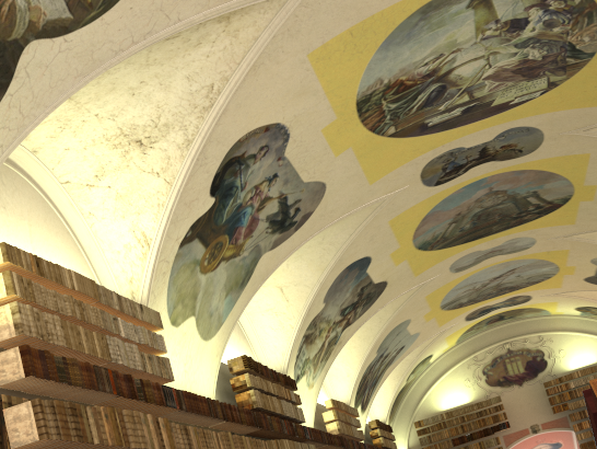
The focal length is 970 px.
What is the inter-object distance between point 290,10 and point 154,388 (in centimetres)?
462

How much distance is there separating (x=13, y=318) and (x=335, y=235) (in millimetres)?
10720

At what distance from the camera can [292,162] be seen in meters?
14.5

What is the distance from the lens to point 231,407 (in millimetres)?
14318

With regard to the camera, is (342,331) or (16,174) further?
(342,331)

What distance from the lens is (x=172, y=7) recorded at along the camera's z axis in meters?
9.90

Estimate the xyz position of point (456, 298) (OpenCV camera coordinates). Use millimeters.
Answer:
(4849, 2256, 29456)

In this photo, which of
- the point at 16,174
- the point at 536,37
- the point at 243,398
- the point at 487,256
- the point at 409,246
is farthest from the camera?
the point at 487,256

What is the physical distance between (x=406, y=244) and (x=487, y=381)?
16348 millimetres

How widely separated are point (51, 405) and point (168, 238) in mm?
4472

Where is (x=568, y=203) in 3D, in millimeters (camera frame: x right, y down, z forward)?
(6258, -501, 22322)

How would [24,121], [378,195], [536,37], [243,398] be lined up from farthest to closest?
1. [378,195]
2. [243,398]
3. [536,37]
4. [24,121]

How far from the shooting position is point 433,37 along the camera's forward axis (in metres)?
13.4

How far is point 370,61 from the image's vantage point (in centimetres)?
1331

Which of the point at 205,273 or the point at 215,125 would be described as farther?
the point at 205,273

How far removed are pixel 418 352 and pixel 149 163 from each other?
2311 cm

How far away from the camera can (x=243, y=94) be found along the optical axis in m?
12.1

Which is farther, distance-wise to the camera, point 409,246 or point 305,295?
point 409,246

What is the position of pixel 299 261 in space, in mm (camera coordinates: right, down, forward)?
(16, 723, 19048)

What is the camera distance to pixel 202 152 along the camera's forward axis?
12.3 metres

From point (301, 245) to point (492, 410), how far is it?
20426 millimetres

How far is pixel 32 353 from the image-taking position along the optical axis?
8638 mm

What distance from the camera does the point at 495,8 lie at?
13.1 m
